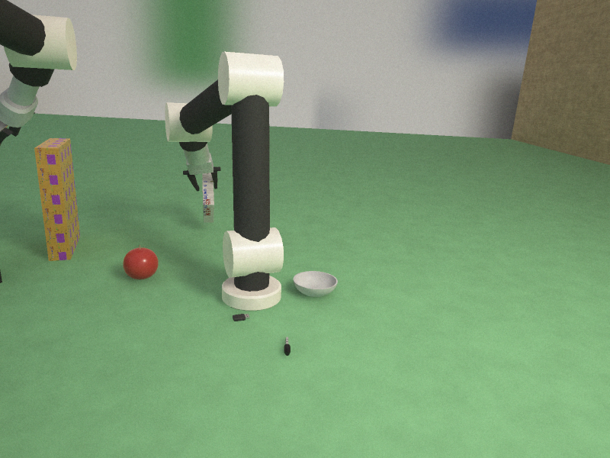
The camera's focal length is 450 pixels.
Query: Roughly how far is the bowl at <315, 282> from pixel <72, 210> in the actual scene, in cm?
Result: 71.0 centimetres
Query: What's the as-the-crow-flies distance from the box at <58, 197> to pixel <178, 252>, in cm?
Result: 33.2 centimetres
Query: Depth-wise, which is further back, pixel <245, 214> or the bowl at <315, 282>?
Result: The bowl at <315, 282>
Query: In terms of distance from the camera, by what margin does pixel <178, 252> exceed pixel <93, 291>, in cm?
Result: 25.7 centimetres
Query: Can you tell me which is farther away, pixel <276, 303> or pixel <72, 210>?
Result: Pixel <72, 210>
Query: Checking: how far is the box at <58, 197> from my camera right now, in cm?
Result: 112.7 centimetres
